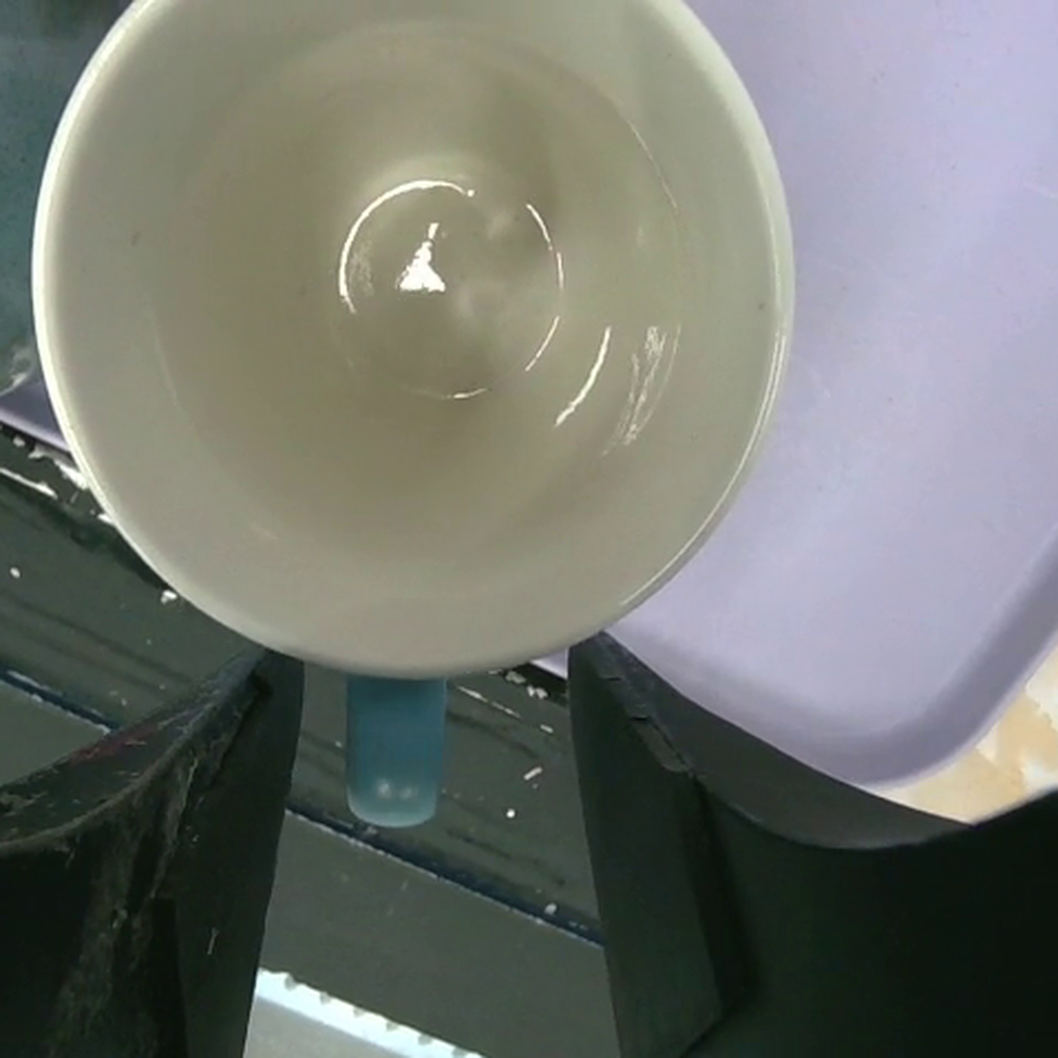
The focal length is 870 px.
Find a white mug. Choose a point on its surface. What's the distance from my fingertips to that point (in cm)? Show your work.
Where the fingertips would meet: at (437, 655), depth ≈ 14.9 cm
White mug: at (411, 286), depth ≈ 16.5 cm
Forward = object depth - fingertip depth = 16.5 - 14.9 = 1.6 cm
Right of the fingertips ≈ -0.5 cm
Down from the fingertips ≈ -6.8 cm
Total distance = √(forward² + right² + down²) = √(1.6² + (-0.5)² + (-6.8)²) = 7.0 cm
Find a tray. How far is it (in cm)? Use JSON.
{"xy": [961, 464], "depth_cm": 19.9}
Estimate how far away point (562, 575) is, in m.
0.105
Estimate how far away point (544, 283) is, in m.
0.163
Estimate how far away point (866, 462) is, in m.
0.199
